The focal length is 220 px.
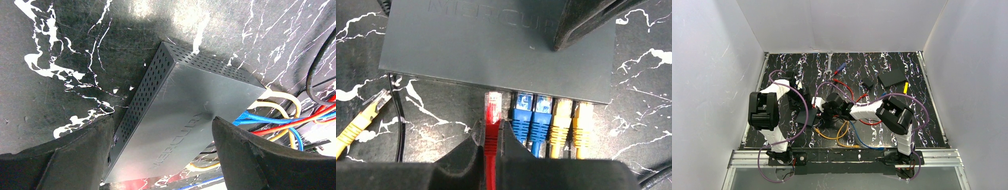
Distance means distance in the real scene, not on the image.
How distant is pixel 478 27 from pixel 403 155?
108 millimetres

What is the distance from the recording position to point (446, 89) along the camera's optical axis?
0.167m

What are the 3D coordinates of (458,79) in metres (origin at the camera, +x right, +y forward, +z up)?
(-0.030, 0.144, 0.010)

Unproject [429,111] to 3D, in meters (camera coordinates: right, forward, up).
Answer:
(-0.056, 0.164, -0.012)

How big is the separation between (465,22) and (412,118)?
8.0cm

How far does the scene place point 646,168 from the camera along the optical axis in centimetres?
17.6

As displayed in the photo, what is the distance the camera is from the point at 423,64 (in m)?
0.142

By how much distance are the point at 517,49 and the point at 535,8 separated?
0.109 feet

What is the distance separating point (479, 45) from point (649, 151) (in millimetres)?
163

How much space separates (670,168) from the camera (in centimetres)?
16.9

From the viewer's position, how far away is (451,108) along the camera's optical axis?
0.166 m

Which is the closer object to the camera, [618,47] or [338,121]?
[338,121]

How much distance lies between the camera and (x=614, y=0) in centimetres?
8.4

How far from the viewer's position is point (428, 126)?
0.534 ft

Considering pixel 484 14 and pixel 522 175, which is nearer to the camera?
pixel 522 175

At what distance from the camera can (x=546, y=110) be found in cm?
15.6

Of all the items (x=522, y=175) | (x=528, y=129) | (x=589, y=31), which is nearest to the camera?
(x=522, y=175)

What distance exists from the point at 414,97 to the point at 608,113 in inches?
6.13

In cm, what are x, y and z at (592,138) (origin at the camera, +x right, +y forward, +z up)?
(7.2, 17.4, -3.5)

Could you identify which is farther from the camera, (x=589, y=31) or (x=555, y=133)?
(x=555, y=133)

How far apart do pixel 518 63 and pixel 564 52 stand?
1.34 inches

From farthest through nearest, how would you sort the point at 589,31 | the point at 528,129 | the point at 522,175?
1. the point at 528,129
2. the point at 589,31
3. the point at 522,175

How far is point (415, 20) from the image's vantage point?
145mm
